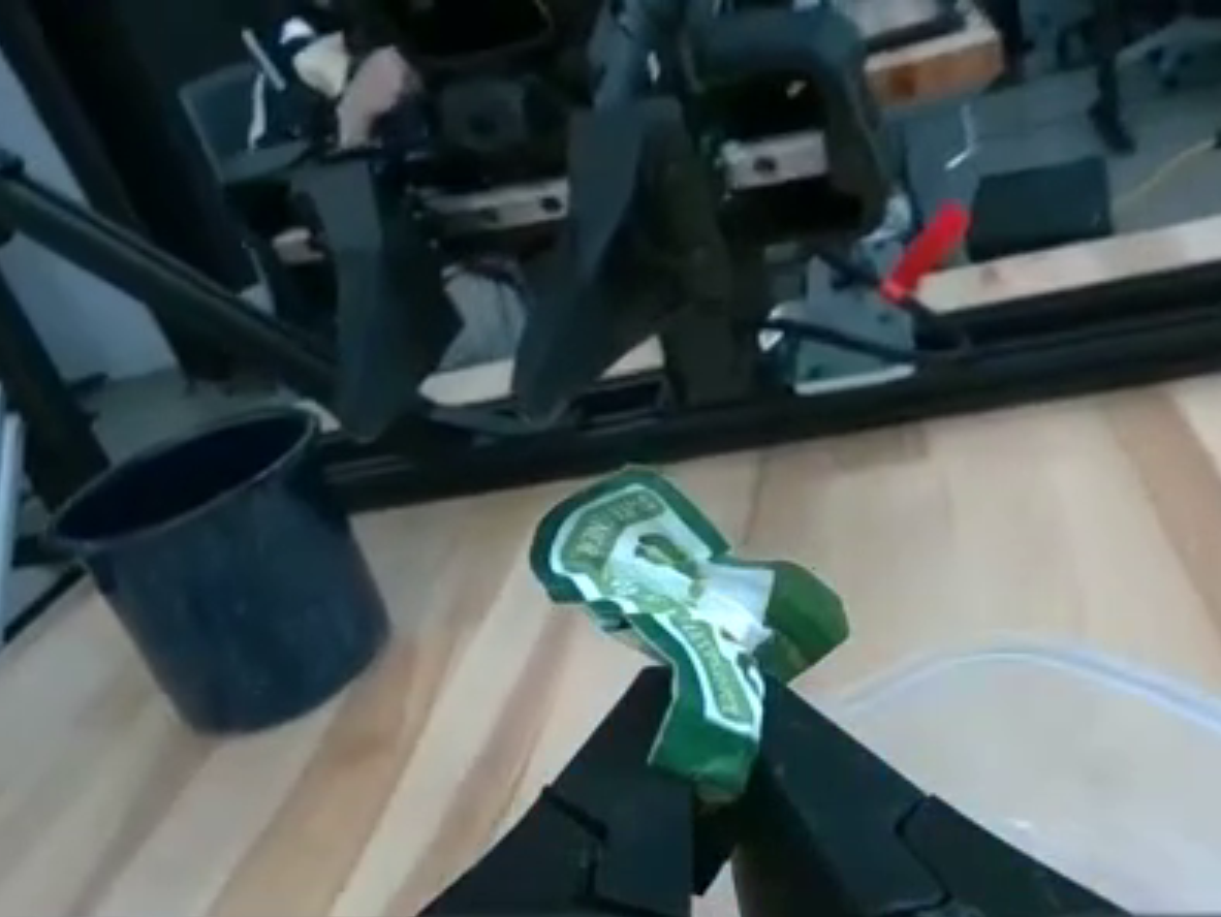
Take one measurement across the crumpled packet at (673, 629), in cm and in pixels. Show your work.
Physical size: about 2.7 cm
Opposite edges: (536, 537), (765, 691)
Size in pixels = sqrt((765 - 536)^2 + (691 - 537)^2) = 276 px
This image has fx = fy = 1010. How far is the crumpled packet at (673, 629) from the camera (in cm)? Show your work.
Depth = focal length * physical size / size in pixels = 1010 * 2.7 / 276 = 9.9 cm
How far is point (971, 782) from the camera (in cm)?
25.0
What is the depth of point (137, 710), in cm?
40.4
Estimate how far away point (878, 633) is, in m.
0.316
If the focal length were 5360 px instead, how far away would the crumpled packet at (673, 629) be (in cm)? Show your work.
Depth = focal length * physical size / size in pixels = 5360 * 2.7 / 276 = 52.4 cm
